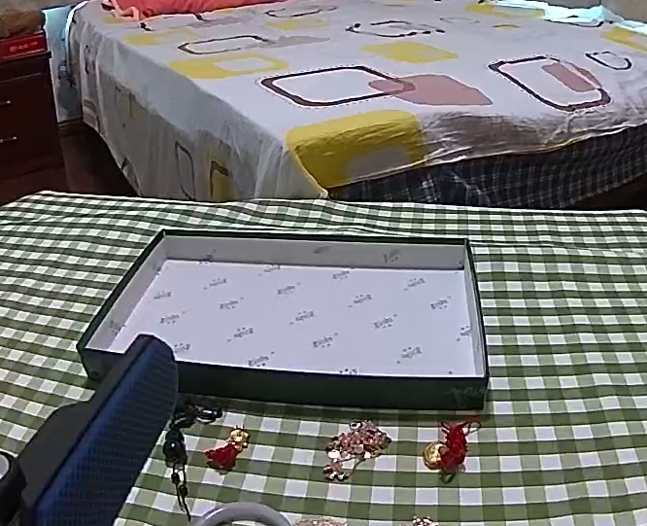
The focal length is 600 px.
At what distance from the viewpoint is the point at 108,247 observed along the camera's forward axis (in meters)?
0.68

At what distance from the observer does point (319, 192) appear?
79.8cm

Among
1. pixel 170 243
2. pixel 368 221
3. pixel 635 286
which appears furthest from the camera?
pixel 368 221

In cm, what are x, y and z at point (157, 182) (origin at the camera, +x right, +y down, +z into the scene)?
(-39.7, -18.1, 137.4)

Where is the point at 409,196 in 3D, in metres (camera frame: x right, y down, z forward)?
(0.130, -0.100, 0.895)

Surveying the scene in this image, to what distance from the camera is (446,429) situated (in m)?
0.42

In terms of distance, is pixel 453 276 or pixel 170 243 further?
pixel 170 243

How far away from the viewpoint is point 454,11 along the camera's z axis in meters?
1.90

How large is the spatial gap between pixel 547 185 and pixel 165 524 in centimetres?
95.6

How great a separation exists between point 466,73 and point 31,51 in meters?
1.77

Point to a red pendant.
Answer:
[225,452]

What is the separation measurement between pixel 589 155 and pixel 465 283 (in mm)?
714

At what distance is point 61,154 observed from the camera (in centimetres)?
227.9

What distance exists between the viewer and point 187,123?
1.07 meters

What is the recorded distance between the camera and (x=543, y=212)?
754 mm

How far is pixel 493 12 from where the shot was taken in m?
1.88

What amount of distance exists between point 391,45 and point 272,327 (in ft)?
3.28

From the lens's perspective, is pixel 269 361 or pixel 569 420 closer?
pixel 569 420
